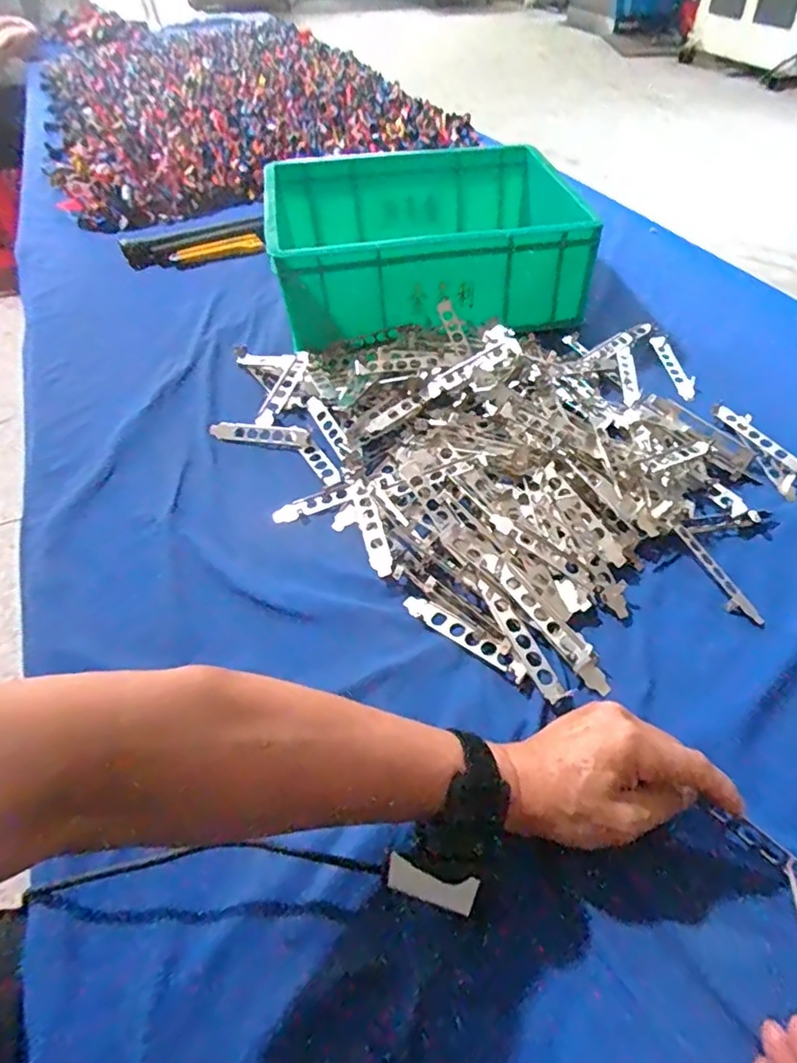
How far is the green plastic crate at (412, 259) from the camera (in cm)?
82.4
